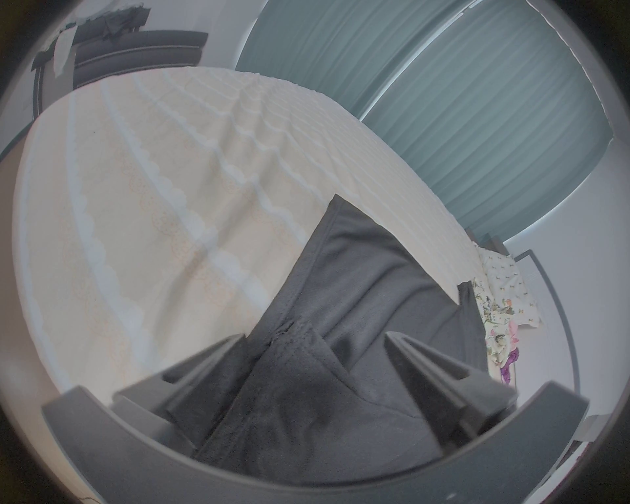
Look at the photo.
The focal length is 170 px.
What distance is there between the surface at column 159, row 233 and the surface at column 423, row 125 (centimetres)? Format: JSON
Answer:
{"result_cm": 164.9}
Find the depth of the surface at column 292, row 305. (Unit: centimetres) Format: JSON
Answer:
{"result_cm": 12.3}
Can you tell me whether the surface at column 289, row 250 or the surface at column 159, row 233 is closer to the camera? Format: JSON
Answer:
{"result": "surface at column 159, row 233"}
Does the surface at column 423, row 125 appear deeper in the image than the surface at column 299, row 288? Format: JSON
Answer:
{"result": true}
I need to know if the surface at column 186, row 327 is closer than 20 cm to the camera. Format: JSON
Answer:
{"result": true}
